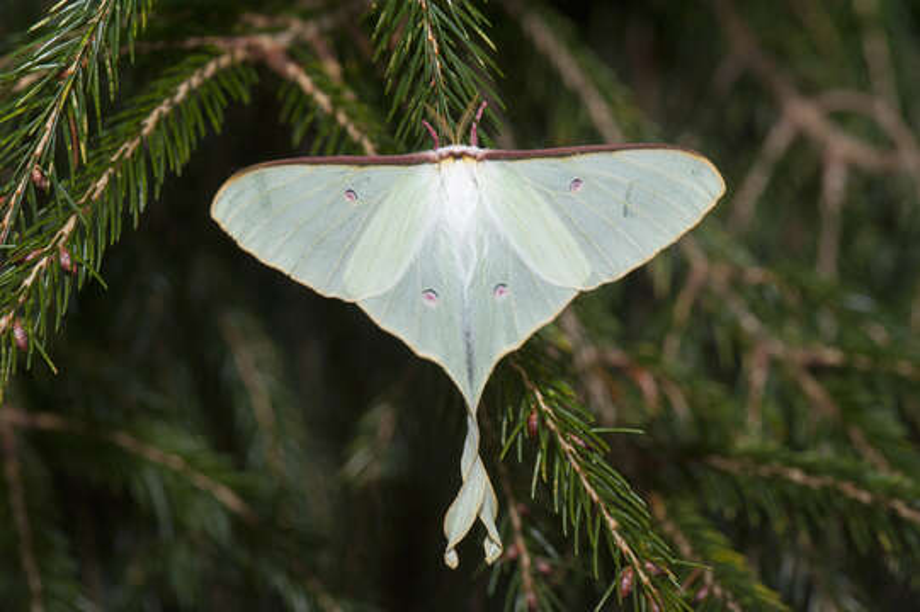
1. Which has more distance from the camera: the spot at (597, 386) or the luna moth at (466, 247)?
the spot at (597, 386)
2. distance from camera to the spot at (585, 483)? No need to be exact.
about 8 inches
3. Tell me if the spot at (330, 199) is nearer to the camera than 5 inches. Reply YES or NO.
NO
4. I'd like the distance from the camera to the spot at (419, 322). No need to be exact.
about 8 inches
